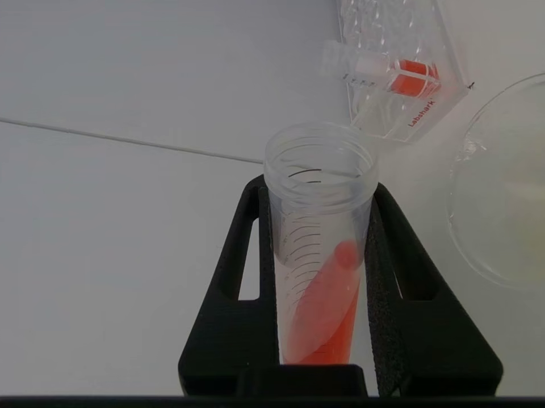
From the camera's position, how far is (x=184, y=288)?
0.351 metres

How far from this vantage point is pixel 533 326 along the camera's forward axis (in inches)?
9.71

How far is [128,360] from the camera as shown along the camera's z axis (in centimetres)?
31.1

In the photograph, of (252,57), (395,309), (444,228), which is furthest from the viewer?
(252,57)

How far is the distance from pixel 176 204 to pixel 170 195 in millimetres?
13

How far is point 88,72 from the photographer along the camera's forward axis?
0.416 m

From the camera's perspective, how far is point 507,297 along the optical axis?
27.0cm

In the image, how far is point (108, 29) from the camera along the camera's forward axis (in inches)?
17.63

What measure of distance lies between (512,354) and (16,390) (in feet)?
1.218

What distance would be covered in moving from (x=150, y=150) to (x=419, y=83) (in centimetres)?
27.9

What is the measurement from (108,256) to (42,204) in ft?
0.259

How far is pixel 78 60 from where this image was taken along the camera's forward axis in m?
0.418

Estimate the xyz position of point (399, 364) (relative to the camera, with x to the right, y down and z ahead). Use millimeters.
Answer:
(24, 30, 69)

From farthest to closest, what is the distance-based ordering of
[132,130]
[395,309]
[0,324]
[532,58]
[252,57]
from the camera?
[252,57] > [132,130] > [0,324] > [532,58] > [395,309]

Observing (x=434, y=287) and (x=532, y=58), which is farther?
(x=532, y=58)

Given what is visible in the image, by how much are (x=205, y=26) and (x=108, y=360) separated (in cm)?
42.2

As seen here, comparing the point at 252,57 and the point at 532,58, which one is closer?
the point at 532,58

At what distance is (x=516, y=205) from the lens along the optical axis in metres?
0.185

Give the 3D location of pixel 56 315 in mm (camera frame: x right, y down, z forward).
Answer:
(-181, 94, 311)

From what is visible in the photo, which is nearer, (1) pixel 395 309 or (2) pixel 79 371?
(1) pixel 395 309

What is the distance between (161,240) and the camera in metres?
0.364

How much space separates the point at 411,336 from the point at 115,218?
1.123ft

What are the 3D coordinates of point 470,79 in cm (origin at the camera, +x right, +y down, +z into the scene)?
(17.5, -11.0, 31.4)
